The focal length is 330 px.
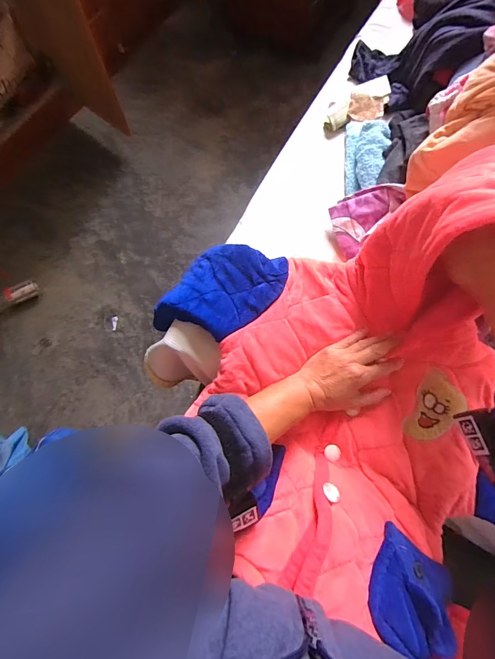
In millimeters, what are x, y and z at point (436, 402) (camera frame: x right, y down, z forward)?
(251, 96, 456)

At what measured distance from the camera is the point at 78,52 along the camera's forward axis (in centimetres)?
111.1

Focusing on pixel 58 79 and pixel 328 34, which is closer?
pixel 58 79

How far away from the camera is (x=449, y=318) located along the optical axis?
0.437 m

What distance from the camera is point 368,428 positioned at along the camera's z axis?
1.508 ft

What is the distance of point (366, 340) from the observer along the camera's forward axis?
1.552ft

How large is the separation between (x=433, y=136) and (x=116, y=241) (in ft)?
3.079

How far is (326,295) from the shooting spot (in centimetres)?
49.3

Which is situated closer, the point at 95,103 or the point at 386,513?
the point at 386,513

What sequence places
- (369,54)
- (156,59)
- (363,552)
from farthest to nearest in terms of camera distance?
(156,59) > (369,54) > (363,552)

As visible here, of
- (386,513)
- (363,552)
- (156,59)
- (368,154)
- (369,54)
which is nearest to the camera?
(363,552)

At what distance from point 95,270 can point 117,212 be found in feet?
0.772

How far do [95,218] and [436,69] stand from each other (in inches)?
40.03

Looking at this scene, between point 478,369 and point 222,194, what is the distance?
94.2cm

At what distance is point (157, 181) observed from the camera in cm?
117.2

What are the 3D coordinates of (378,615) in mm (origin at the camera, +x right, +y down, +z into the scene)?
(128, 281, 346)

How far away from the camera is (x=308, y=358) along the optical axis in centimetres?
49.0

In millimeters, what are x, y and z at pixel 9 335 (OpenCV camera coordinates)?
(-719, 16, 993)

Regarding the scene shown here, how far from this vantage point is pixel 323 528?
36.8cm

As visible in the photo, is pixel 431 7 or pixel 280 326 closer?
pixel 280 326

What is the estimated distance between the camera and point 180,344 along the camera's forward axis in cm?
50.5

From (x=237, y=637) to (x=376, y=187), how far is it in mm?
549

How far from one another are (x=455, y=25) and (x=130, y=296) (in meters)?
0.952
